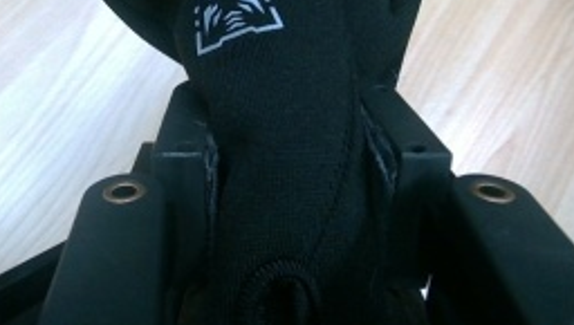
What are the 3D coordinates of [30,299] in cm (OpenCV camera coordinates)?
(-3.7, 2.0, 6.9)

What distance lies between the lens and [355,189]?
0.287 ft

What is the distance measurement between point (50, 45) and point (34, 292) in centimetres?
21.3

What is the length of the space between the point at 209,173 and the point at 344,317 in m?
0.034

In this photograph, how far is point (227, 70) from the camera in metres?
0.088

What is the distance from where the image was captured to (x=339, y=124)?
0.087 m

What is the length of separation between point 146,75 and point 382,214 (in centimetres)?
19.7

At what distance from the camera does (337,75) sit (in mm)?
89

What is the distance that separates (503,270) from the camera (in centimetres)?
6.4

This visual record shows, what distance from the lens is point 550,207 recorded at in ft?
0.918

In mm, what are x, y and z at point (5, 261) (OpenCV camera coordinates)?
(-130, 46, 218)

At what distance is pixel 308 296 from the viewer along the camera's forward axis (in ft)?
0.272

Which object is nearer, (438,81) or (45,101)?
(45,101)

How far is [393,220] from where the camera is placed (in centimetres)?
8.6

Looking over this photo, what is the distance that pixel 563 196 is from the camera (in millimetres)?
283

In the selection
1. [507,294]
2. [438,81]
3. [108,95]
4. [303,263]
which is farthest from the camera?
[438,81]

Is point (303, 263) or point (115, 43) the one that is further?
point (115, 43)

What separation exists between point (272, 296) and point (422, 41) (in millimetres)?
242

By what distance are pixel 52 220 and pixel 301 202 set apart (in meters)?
0.183

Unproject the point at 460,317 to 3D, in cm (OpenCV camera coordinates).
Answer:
(2.5, 2.3, 7.5)

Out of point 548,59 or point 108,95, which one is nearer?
point 108,95

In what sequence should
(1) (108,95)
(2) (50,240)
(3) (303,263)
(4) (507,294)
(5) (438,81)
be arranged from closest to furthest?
(4) (507,294)
(3) (303,263)
(2) (50,240)
(1) (108,95)
(5) (438,81)
